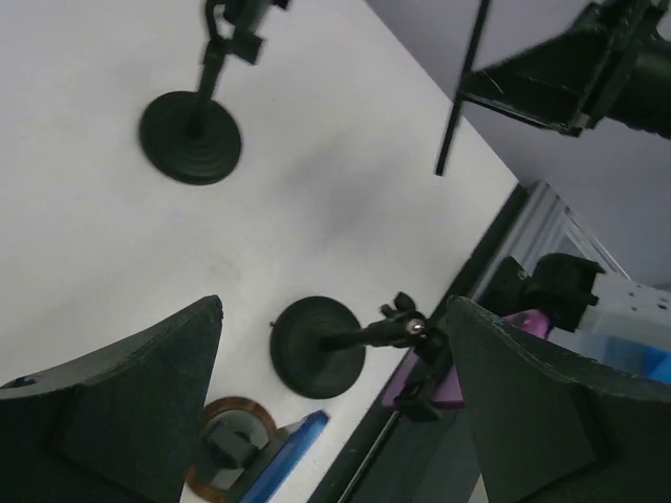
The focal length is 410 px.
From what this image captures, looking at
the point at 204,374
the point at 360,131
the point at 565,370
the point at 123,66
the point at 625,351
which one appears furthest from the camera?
the point at 625,351

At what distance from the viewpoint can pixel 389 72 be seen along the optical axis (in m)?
0.65

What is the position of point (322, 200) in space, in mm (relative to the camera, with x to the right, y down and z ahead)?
(-20, -72, 519)

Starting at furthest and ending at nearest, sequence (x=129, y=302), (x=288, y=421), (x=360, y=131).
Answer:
(x=360, y=131)
(x=288, y=421)
(x=129, y=302)

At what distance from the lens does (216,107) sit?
1.548 feet

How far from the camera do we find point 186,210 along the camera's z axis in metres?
0.44

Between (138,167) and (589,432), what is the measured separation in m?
0.46

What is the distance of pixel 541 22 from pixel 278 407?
2.093ft

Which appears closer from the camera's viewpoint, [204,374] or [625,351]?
[204,374]

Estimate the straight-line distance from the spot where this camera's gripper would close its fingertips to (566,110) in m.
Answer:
0.24

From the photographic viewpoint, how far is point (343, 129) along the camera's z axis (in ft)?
1.87

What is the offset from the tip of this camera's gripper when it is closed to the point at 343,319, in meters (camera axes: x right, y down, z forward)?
(0.008, 0.052, 0.317)

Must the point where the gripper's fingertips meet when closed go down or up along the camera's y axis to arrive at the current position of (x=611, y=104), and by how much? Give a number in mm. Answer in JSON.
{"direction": "up", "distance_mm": 124}

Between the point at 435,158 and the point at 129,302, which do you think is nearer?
the point at 129,302

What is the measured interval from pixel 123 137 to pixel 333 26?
14.47 inches

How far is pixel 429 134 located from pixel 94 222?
48.2 cm

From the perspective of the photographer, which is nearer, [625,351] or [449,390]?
[449,390]

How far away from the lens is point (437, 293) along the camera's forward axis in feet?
1.84

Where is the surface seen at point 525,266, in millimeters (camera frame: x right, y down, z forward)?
(300, 14, 655)

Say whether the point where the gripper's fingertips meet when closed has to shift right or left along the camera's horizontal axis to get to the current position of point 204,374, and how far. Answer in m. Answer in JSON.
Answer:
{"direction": "left", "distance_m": 0.041}

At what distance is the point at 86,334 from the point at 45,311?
0.04m

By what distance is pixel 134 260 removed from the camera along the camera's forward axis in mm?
400

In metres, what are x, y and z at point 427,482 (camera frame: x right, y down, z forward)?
(0.102, 0.257, 0.467)

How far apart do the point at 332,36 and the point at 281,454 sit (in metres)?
0.59

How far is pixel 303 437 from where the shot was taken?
22.9 cm

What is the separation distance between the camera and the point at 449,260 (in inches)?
23.22

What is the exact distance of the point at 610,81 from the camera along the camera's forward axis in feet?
0.90
